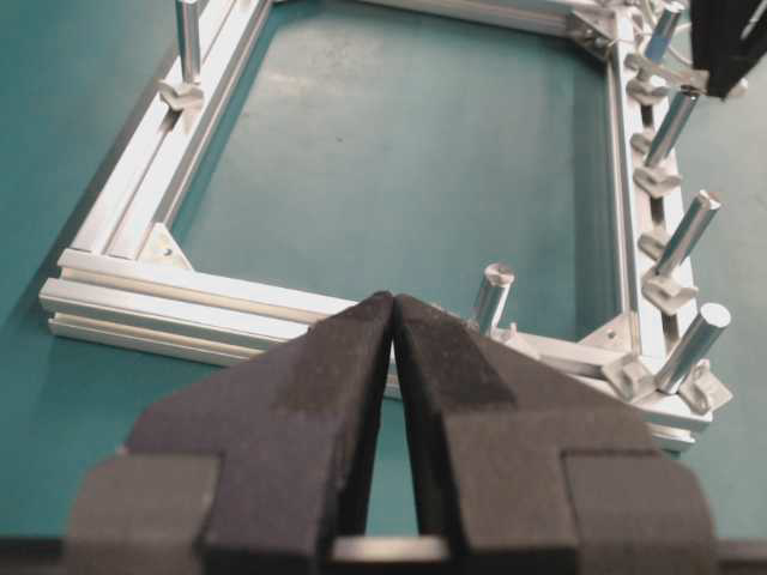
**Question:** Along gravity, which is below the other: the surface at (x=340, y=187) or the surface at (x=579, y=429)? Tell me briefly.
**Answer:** The surface at (x=340, y=187) is lower.

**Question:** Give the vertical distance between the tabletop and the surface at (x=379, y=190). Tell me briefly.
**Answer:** It's 0.0 cm up.

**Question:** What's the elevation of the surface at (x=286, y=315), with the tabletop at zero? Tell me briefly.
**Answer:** Its height is 2.3 cm.

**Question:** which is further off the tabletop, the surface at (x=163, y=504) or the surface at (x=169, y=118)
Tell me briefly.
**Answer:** The surface at (x=163, y=504) is higher.

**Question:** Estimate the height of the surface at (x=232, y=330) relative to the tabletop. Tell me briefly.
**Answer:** It's 2.7 cm up.

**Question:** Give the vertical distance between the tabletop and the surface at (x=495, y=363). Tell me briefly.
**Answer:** Its height is 24.3 cm.

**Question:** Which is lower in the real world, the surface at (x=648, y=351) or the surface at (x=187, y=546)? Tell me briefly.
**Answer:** It's the surface at (x=648, y=351).

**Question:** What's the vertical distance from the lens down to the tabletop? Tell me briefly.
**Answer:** The camera is at 31.0 cm.

